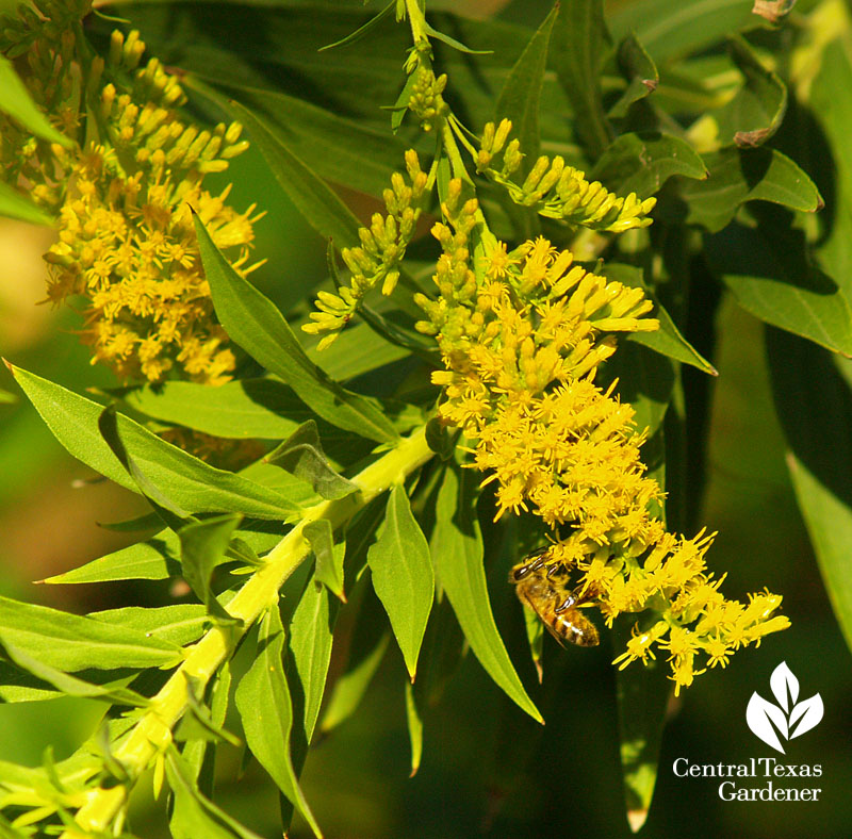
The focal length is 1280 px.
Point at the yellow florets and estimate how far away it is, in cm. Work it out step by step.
Pixel: (573, 438)
Endpoints: (445, 203), (705, 668)
Span in pixels = √((705 − 445)² + (668 − 203)²) = 533 px
Physical span ≈ 5.9 cm
Depth = focal length × physical span ÷ span in pixels = 1280 × 5.9 ÷ 533 = 14.2 cm
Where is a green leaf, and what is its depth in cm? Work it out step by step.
Pixel: (148, 457)
Endpoints: (10, 367), (293, 514)
Span in pixels = √((293 − 10)² + (514 − 367)²) = 319 px
Physical span ≈ 3.6 cm
Depth = focal length × physical span ÷ span in pixels = 1280 × 3.6 ÷ 319 = 14.4 cm
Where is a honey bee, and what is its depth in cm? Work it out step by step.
Pixel: (553, 599)
Endpoints: (523, 559), (589, 645)
Span in pixels = √((589 − 523)² + (645 − 559)²) = 108 px
Physical span ≈ 1.3 cm
Depth = focal length × physical span ÷ span in pixels = 1280 × 1.3 ÷ 108 = 15.4 cm
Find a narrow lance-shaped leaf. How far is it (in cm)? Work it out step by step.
Pixel: (472, 583)
Endpoints: (444, 471), (534, 718)
Span in pixels = √((534 − 444)² + (718 − 471)²) = 263 px
Physical span ≈ 3.3 cm
Depth = focal length × physical span ÷ span in pixels = 1280 × 3.3 ÷ 263 = 16.1 cm
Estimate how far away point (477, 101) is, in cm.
18.6
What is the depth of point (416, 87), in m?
0.141
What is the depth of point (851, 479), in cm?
19.6
